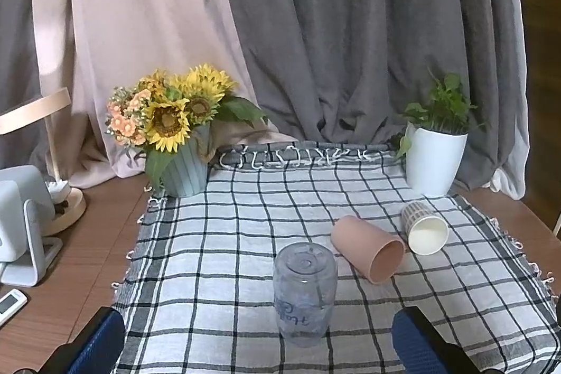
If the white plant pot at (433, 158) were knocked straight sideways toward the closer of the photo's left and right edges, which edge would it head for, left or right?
Right
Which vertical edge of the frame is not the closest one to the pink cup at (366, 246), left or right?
Left
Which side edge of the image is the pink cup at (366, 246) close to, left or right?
Right
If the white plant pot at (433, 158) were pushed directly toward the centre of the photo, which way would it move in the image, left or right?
Left
